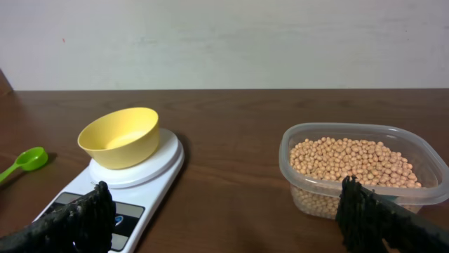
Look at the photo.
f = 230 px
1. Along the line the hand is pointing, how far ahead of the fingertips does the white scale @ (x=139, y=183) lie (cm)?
17.4
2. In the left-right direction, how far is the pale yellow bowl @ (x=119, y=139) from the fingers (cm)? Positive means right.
-17.4
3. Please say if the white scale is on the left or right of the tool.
left
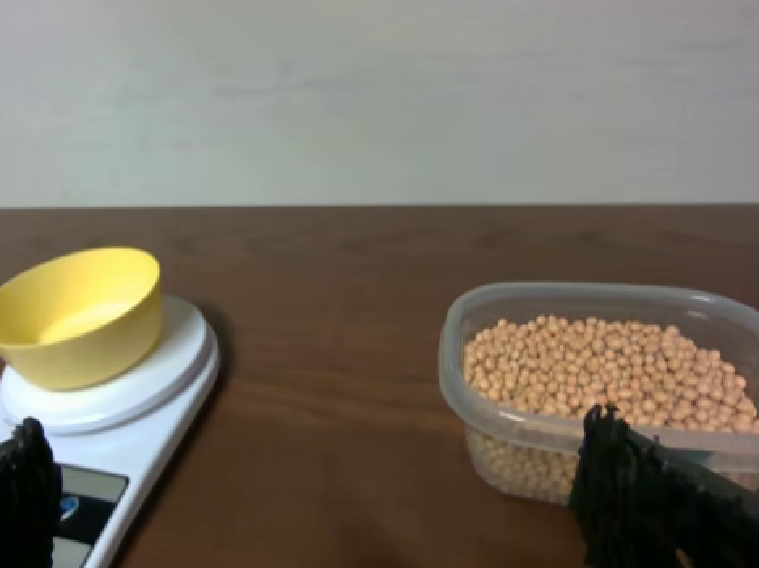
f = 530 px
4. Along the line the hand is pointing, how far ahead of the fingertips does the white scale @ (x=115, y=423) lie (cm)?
17.4
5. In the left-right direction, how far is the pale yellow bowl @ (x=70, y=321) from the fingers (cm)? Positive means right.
-17.4
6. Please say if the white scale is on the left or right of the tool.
left
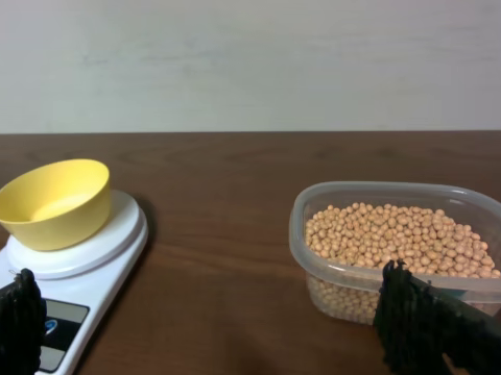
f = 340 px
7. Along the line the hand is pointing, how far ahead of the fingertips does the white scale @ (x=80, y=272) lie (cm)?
17.4
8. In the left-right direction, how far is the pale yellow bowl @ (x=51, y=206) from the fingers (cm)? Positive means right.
-17.4
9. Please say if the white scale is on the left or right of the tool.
left
